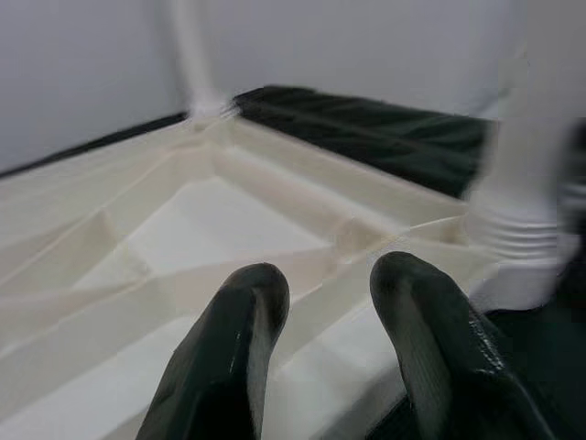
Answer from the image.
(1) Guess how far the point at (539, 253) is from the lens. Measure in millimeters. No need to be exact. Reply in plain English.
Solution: In camera coordinates, the point at (539, 253) has a depth of 189 mm.
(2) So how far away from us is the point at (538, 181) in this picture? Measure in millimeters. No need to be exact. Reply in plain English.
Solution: The camera sees the point at (538, 181) at a depth of 177 mm.
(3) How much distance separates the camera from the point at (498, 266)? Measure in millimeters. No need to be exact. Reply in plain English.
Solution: Seen from the camera, the point at (498, 266) lies at a depth of 194 mm.
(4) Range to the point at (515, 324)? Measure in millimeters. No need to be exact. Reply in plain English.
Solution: The distance between the lens and the point at (515, 324) is 189 mm.
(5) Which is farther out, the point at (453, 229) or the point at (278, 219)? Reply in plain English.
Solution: Looking at the point at (453, 229) and the point at (278, 219), the one further back is the point at (278, 219).
